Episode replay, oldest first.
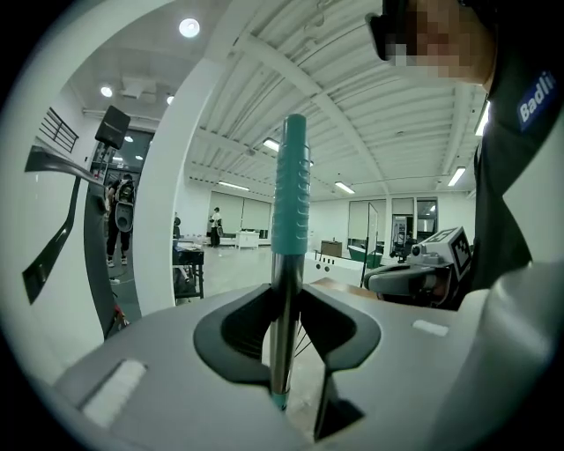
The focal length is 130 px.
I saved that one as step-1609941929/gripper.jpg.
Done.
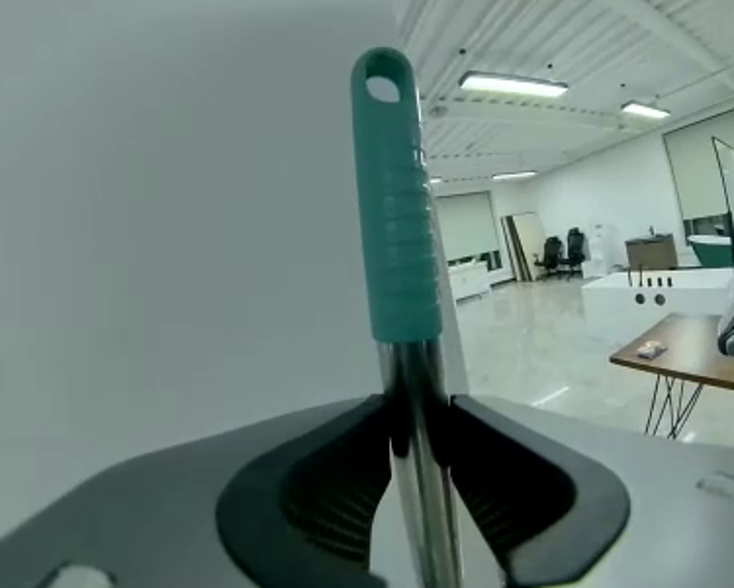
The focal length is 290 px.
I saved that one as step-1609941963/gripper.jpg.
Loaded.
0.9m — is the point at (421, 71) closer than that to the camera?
No
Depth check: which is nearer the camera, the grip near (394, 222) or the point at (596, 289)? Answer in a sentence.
Between the grip near (394, 222) and the point at (596, 289), the one closer to the camera is the grip near (394, 222).
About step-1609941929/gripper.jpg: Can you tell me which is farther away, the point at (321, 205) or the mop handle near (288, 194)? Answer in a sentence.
Of the point at (321, 205) and the mop handle near (288, 194), the more distant from the viewpoint is the point at (321, 205).
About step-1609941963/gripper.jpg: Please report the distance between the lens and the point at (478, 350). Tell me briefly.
The point at (478, 350) appears at a camera distance of 3.34m.
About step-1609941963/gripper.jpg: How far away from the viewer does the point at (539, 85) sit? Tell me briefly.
The point at (539, 85) sits 1.91m from the camera.
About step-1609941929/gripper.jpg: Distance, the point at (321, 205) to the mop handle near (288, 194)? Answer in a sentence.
Going straight from the point at (321, 205) to the mop handle near (288, 194) covers 5.78m.
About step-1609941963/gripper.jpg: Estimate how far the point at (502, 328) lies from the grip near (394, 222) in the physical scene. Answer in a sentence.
The distance separating the grip near (394, 222) and the point at (502, 328) is roughly 4.22m.
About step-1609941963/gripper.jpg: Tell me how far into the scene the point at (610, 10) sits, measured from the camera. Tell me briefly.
The point at (610, 10) appears at a camera distance of 1.17m.
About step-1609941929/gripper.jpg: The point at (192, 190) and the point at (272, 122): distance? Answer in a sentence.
Between the point at (192, 190) and the point at (272, 122), the distance is 4.50m.
